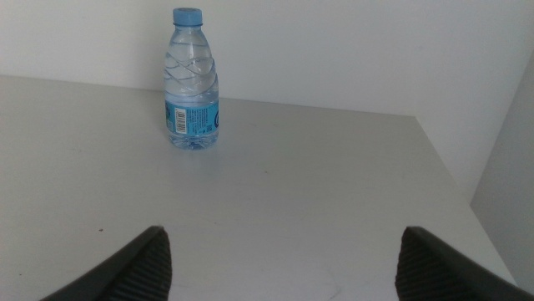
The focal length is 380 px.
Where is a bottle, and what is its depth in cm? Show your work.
Pixel: (189, 74)
Edges: (164, 80), (217, 77)
Apparent span = sqrt((217 - 164)^2 + (80 - 77)^2) = 53 px
True span: about 6.4 cm
Distance from the camera = focal length * true span / apparent span = 380 * 6.4 / 53 = 45.9 cm
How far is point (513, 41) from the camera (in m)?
0.575
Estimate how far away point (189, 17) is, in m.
0.429
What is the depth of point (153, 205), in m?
0.388
